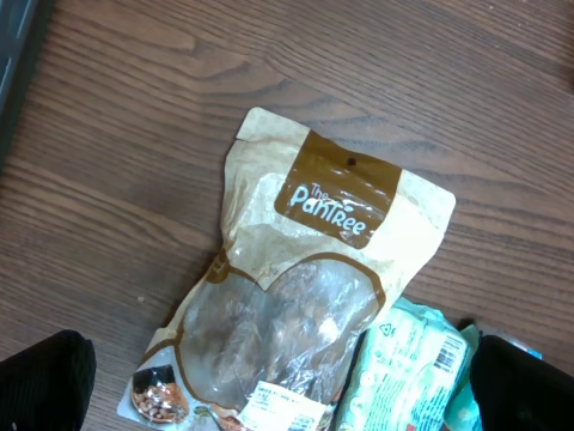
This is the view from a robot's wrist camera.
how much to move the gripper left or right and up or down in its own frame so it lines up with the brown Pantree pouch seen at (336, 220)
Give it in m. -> Right: 0.039 m and down: 0.041 m.
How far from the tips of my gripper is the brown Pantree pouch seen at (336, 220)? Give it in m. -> 0.164 m.
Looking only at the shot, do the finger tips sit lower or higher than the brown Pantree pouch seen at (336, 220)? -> Lower.
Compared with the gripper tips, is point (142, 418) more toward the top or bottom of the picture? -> Bottom.
